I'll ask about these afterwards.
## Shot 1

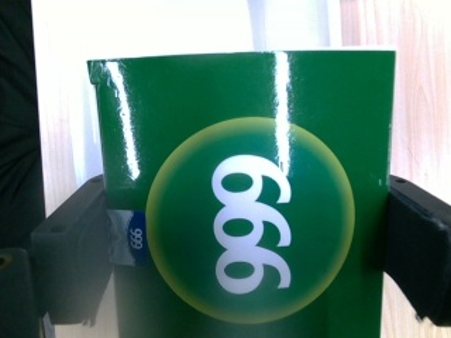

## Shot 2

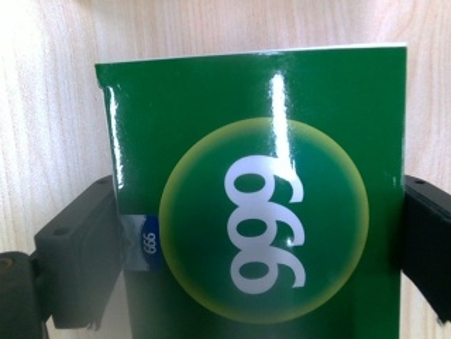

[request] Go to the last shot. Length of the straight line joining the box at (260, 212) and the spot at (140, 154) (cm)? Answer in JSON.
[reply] {"estimate_cm": 3.4}
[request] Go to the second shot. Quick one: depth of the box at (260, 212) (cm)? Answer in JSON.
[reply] {"estimate_cm": 7.7}
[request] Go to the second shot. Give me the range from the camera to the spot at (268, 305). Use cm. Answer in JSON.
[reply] {"estimate_cm": 8.2}
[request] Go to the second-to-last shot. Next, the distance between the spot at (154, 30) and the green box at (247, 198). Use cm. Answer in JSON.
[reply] {"estimate_cm": 29.9}
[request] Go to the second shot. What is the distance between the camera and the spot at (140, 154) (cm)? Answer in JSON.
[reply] {"estimate_cm": 7.8}
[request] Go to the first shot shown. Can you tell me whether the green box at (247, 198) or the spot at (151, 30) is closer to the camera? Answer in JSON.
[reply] {"estimate": "green box at (247, 198)"}
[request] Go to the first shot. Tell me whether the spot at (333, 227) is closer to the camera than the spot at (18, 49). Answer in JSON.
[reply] {"estimate": true}
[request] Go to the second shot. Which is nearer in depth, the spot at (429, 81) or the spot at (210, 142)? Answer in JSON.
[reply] {"estimate": "spot at (210, 142)"}
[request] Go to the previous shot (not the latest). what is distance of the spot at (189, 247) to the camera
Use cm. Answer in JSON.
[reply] {"estimate_cm": 7.9}
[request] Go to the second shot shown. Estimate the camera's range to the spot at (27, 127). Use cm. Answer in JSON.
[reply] {"estimate_cm": 14.8}
